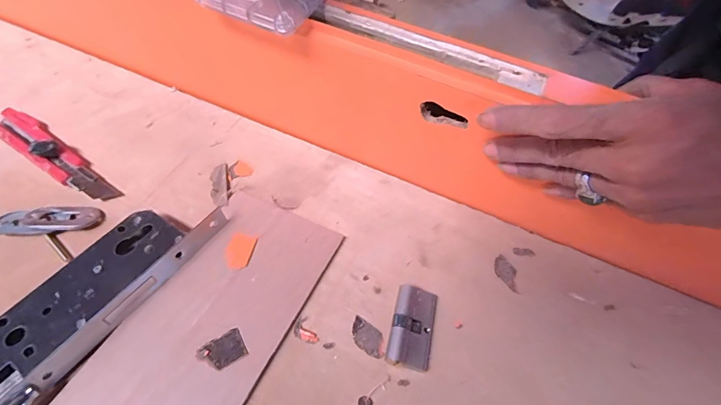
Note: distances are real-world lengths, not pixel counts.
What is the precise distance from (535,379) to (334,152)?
0.277m

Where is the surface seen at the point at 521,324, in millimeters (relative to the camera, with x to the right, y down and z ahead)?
(134, 101, 305)

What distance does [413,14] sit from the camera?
2.132 meters

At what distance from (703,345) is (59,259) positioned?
1.742ft

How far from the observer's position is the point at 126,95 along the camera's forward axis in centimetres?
44.2

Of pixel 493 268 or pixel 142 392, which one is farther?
pixel 493 268

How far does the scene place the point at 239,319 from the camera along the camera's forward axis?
29.4cm

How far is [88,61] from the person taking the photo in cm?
47.6

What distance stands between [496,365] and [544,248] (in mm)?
121

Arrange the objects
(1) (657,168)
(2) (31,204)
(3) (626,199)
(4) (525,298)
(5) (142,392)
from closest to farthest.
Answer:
(1) (657,168), (3) (626,199), (5) (142,392), (4) (525,298), (2) (31,204)

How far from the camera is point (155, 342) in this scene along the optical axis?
28.2cm

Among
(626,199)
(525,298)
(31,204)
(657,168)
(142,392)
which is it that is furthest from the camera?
(31,204)

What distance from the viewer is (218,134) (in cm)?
41.5

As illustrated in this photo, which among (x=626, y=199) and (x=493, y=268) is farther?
(x=493, y=268)

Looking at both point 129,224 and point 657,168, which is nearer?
point 657,168

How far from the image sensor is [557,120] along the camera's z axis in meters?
0.207

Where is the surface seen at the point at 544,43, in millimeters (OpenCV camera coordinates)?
(1060, -913, 2068)

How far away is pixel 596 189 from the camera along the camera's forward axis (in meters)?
0.237

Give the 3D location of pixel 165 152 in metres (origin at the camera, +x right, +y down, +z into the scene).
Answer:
(-0.200, -0.053, 0.397)

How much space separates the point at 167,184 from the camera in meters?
0.374

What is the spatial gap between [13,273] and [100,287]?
0.089 metres

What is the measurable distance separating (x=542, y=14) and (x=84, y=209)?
2.404 metres

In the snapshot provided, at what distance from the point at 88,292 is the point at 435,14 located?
2261mm
